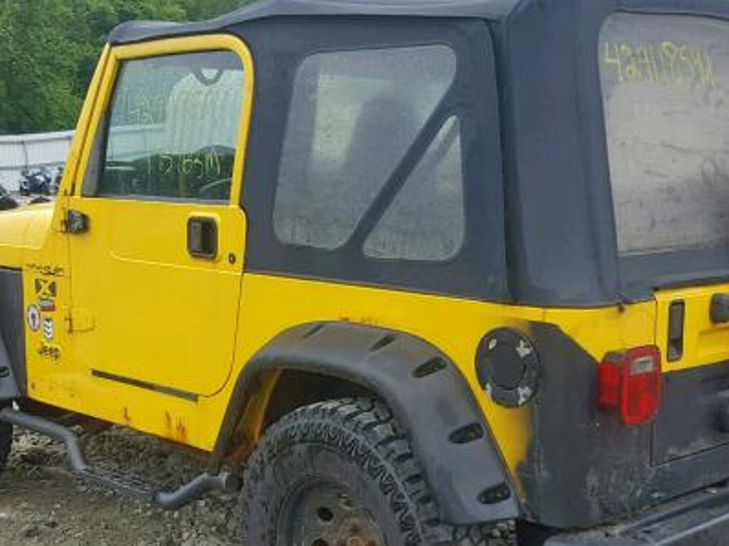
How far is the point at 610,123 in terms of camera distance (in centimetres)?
306

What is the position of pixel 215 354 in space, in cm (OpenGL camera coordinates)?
(-50, -28, -370)

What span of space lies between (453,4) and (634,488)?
144cm

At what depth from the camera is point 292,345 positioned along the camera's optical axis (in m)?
3.31

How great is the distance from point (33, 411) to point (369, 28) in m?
2.67

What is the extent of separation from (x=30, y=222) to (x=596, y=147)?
2665 millimetres

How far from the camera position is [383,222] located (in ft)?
10.7

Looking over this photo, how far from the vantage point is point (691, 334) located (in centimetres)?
310

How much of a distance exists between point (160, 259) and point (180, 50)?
0.75 m

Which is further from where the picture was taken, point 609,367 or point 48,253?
point 48,253

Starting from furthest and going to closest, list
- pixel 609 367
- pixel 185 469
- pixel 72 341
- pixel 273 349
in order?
pixel 185 469
pixel 72 341
pixel 273 349
pixel 609 367

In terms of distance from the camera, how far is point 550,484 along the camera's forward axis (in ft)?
9.53

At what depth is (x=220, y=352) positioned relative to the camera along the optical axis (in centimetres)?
368

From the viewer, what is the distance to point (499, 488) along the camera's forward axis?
9.60 feet

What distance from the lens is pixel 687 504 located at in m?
3.10

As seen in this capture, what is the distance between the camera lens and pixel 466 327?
301 centimetres

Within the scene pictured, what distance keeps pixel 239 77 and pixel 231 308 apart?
2.55 feet

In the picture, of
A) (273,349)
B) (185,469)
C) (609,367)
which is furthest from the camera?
(185,469)

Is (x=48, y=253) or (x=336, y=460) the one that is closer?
(x=336, y=460)

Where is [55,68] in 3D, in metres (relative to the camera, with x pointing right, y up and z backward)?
(-18.58, 12.28, -66.72)

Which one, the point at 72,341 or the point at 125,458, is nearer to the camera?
the point at 72,341

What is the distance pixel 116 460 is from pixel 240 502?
2.16 meters

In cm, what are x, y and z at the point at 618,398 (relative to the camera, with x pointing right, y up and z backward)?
(66, -33, -282)
